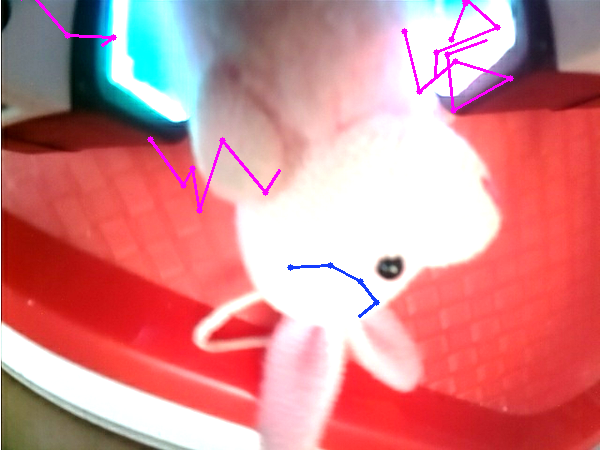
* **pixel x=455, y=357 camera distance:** 9 cm
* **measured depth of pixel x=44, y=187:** 7 cm
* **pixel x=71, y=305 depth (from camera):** 6 cm
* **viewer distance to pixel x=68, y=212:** 7 cm
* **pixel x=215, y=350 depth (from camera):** 7 cm
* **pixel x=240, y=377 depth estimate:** 7 cm
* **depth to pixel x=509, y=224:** 8 cm
